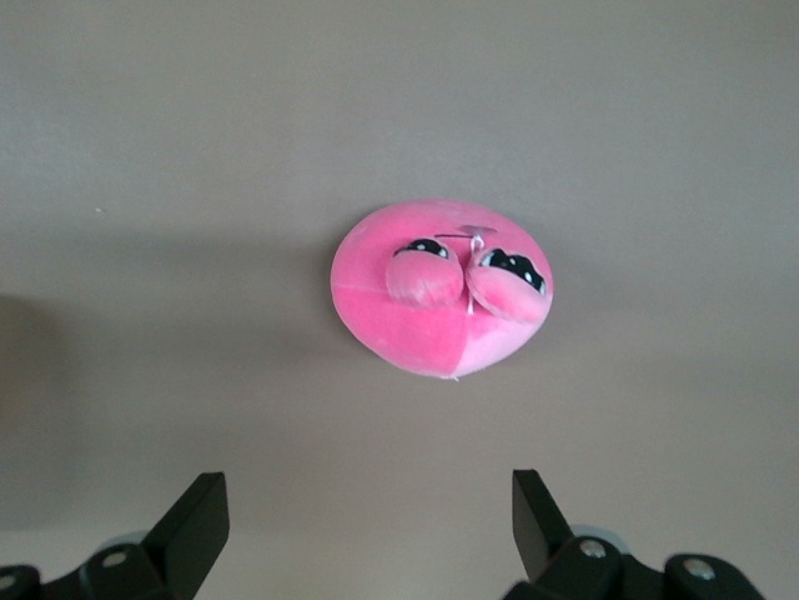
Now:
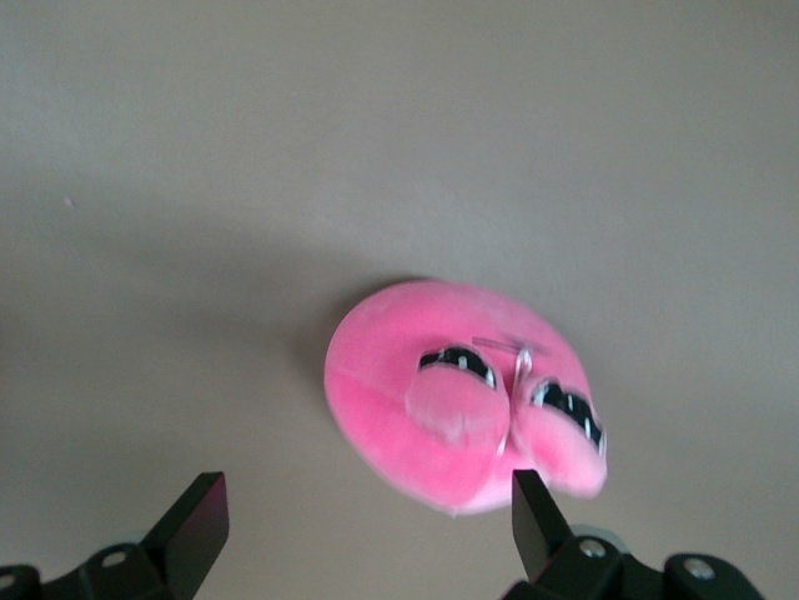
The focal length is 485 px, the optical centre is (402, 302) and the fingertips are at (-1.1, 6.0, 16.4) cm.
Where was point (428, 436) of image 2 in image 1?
[409, 310]
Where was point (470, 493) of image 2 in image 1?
[458, 352]
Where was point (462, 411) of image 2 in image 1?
[422, 278]
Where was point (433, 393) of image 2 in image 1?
[400, 271]
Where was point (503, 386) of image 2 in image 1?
[456, 258]
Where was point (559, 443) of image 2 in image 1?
[503, 288]
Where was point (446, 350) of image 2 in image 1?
[410, 244]
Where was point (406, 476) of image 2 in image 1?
[408, 355]
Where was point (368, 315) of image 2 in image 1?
[354, 239]
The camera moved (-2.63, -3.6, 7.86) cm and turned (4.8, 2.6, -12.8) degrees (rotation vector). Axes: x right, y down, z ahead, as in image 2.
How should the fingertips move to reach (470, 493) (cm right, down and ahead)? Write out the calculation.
Same point in image 1: (458, 352)
Lens distortion: small
With the camera's turn undone = (458, 352) rotated by (-4.8, -2.6, 12.8) degrees = (419, 402)
Shift in y = 402 - 493 = -91 px
Pixels from centre = 402 - 302 = 100 px
Depth = (focal length * move down - pixels from centre * move ahead) / shift = (485 * (-3.6) - 100 * 7.86) / (-91) = (-1746 - 786) / (-91) = -2532 / (-91) = 27.8 cm
Right of the camera = (x - centre x) * depth / focal length = (470 - 402) * 27.8 / 485 = 3.9 cm
Down from the camera = (y - centre y) * depth / focal length = (493 - 302) * 27.8 / 485 = 10.9 cm
From the fingertips = (right, down, depth) - fingertips = (3.9, 10.9, 27.8) - (-1.1, 6.0, 16.4) = (5.0, 4.9, 11.4) cm
Is that point where the fingertips would close? no
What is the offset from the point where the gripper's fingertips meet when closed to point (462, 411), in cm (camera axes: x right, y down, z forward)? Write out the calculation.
Same point in image 1: (422, 278)
Lens distortion: small
With the camera's turn undone = (422, 278) rotated by (-4.8, -2.6, 12.8) degrees = (400, 321)
Shift in y = 321 - 411 = -90 px
Pixels from centre = 321 - 302 = 19 px
Depth = (focal length * move down - pixels from centre * move ahead) / shift = (485 * (-3.6) - 19 * 7.86) / (-90) = (-1746 - 149.34) / (-90) = -1895.34 / (-90) = 21.1 cm
Right of the camera = (x - centre x) * depth / focal length = (462 - 402) * 21.1 / 485 = 2.6 cm
Down from the camera = (y - centre y) * depth / focal length = (411 - 302) * 21.1 / 485 = 4.7 cm
From the fingertips = (right, down, depth) - fingertips = (2.6, 4.7, 21.1) - (-1.1, 6.0, 16.4) = (3.7, -1.3, 4.7) cm
Is that point where the fingertips would close? no
